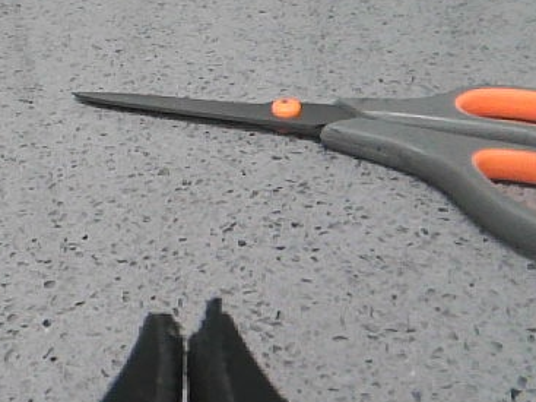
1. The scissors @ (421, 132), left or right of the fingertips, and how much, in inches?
For the scissors @ (421, 132): 3.0 inches to the right.
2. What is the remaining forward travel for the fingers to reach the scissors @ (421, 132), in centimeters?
12.0 centimeters along the approach axis.
